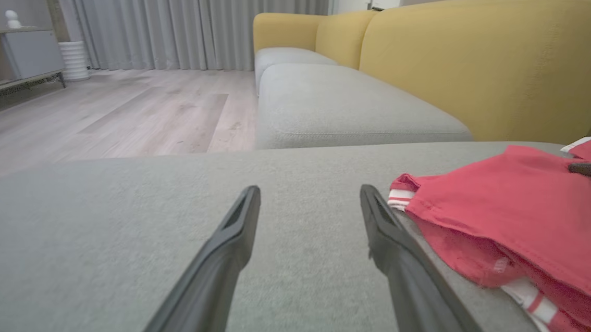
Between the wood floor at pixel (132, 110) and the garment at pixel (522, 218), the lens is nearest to the garment.
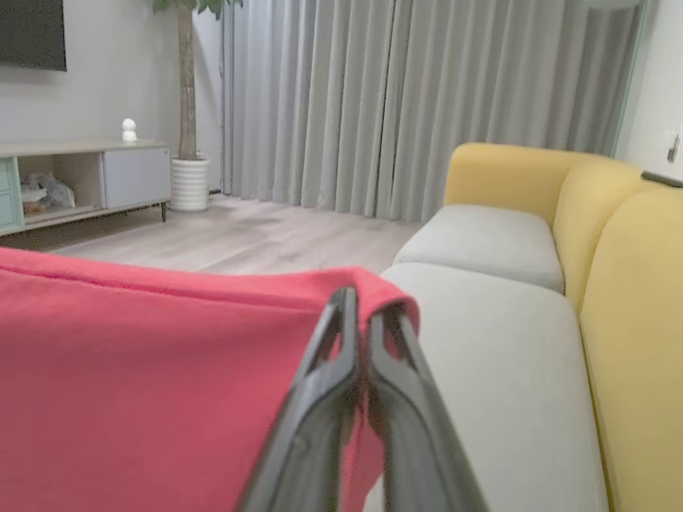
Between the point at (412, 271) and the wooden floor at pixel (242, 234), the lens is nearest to the point at (412, 271).
